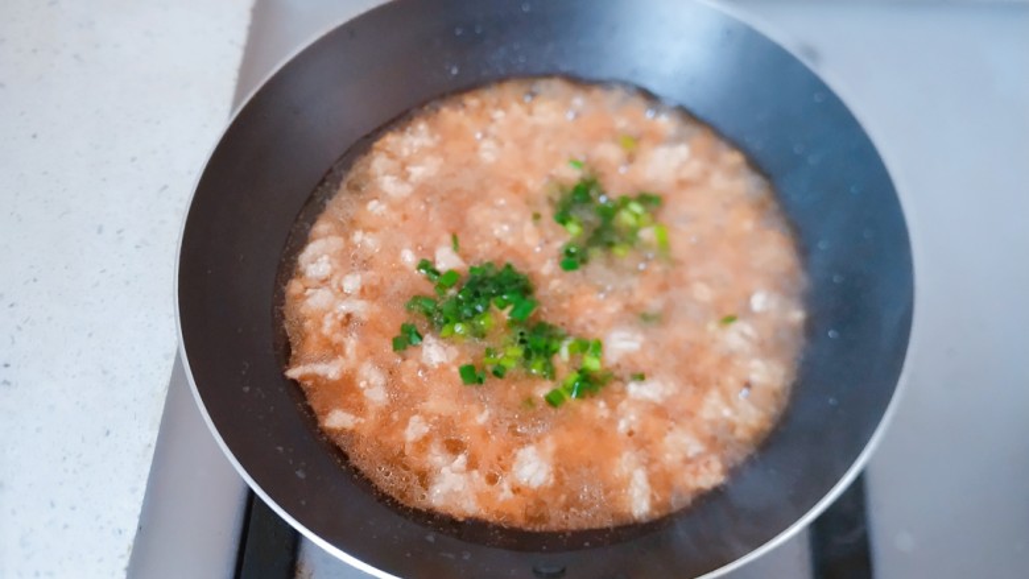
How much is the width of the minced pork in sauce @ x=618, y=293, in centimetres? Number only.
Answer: 21.0
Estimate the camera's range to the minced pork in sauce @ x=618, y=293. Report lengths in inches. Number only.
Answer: 17.7
